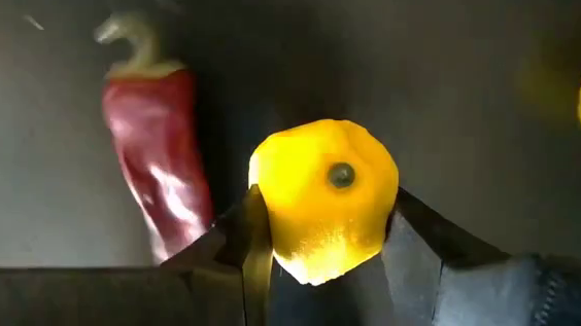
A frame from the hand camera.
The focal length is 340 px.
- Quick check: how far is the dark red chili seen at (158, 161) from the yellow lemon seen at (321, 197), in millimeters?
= 84
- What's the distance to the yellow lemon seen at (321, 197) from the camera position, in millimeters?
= 83
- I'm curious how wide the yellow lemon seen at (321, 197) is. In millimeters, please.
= 36
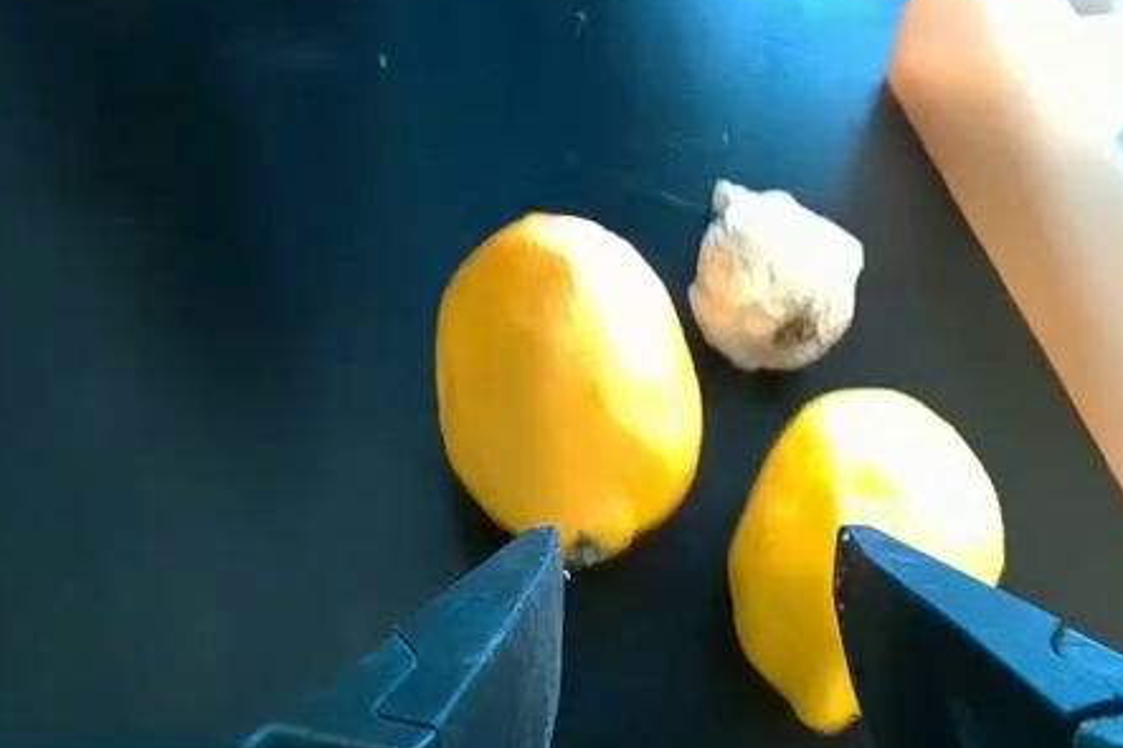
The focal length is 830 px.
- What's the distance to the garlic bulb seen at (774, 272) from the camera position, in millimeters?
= 187
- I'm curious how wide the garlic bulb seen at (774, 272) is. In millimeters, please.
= 38
